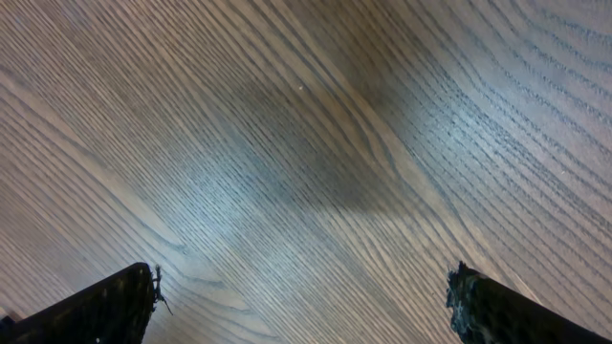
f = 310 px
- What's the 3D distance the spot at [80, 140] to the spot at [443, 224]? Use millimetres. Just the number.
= 248
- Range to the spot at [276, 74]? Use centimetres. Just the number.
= 17.8
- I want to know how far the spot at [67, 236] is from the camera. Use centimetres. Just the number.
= 24.5
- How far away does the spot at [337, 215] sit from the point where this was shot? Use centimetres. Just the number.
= 19.8
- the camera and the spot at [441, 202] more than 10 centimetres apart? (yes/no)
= Yes.
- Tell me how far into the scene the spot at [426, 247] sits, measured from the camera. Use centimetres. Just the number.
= 19.4
